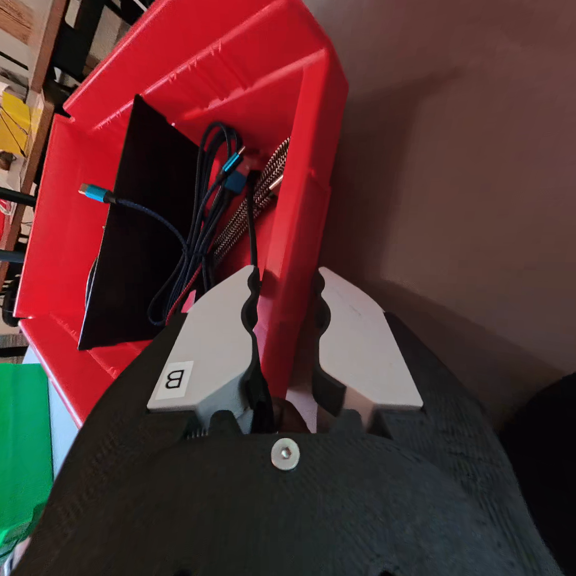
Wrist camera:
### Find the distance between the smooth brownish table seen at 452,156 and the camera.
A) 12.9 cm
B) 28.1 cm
A

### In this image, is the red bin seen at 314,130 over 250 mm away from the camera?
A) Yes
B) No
B

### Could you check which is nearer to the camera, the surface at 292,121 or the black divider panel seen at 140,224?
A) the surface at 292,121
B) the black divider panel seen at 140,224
A

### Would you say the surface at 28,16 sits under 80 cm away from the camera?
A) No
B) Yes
A

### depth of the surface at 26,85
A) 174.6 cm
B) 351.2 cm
A

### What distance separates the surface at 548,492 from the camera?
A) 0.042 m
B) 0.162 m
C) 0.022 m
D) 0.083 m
D

